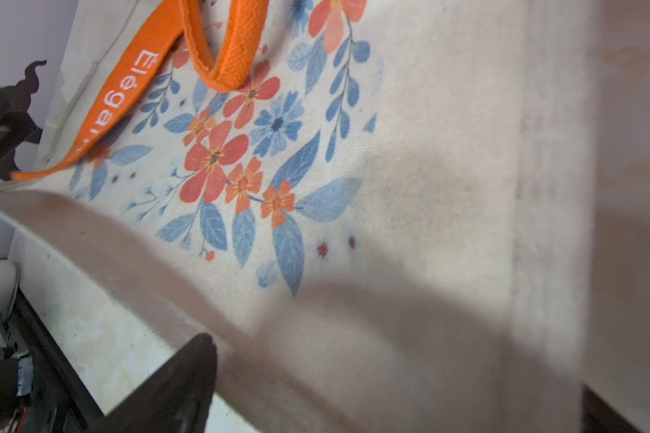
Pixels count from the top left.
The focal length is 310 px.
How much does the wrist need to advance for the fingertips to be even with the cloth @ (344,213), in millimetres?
39 millimetres.
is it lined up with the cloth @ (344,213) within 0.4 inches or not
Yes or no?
No.
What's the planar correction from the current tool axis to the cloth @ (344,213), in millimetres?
Left by 7 millimetres, up by 21 millimetres.
